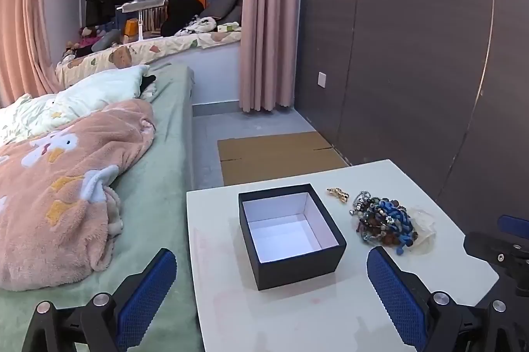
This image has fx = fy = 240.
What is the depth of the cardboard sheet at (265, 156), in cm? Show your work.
Physical span ≈ 68.4 cm
Opposite edges: (220, 163), (332, 148)
Apparent span = √((332 − 220)² + (163 − 148)²) = 113 px
Distance from the camera = focal length × physical span / apparent span = 240 × 68.4 / 113 = 145.3 cm
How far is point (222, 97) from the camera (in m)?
1.78
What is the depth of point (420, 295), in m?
0.06
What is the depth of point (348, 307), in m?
0.25
